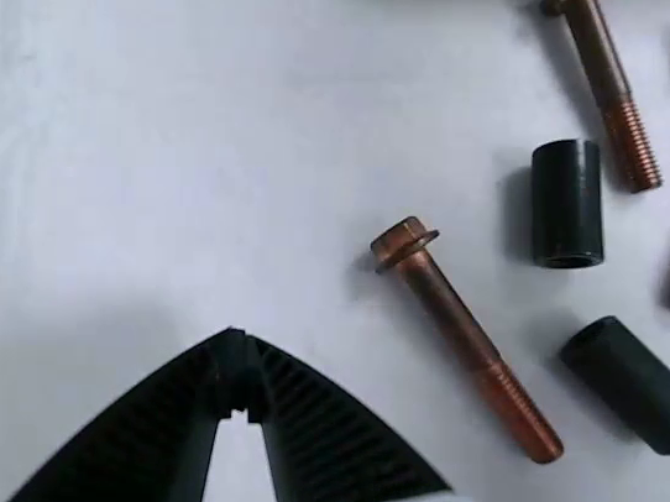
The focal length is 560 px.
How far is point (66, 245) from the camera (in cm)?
17.1
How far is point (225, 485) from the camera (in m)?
0.153
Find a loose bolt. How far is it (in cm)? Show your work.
Location: (462, 341)
Edges: (388, 229), (562, 443)
Size in the image = sqrt((562 - 388)^2 + (443 - 229)^2) = 276 px
Real size ≈ 7.2 cm
Depth = focal length * real size / size in the image = 560 * 7.2 / 276 = 14.6 cm
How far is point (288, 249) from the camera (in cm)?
16.9
